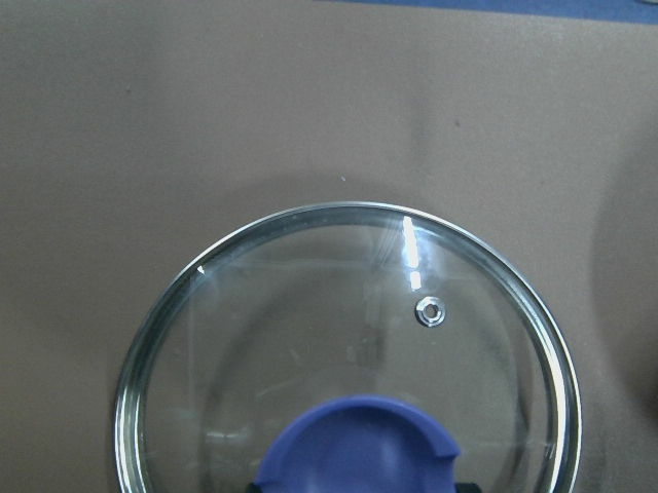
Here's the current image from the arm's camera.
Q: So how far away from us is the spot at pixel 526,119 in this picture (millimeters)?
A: 194 millimeters
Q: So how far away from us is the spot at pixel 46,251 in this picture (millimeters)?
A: 195 millimeters
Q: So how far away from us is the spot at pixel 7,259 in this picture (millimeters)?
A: 195 millimeters
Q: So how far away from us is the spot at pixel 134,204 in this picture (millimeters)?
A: 194 millimeters
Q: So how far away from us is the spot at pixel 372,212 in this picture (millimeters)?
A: 191 millimeters
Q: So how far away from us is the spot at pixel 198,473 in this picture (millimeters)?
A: 194 millimeters
